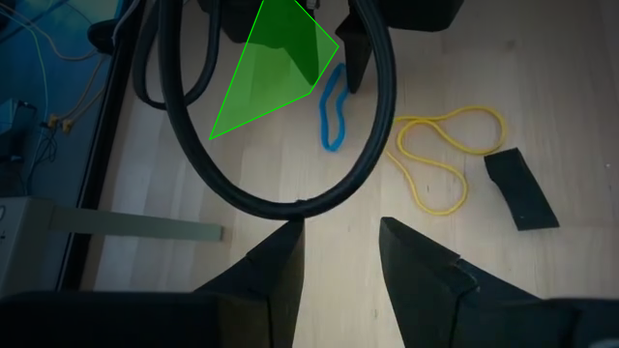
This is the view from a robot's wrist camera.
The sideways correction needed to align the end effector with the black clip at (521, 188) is 0.110 metres right.
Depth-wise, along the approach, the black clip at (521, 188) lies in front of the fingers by 0.070 metres.
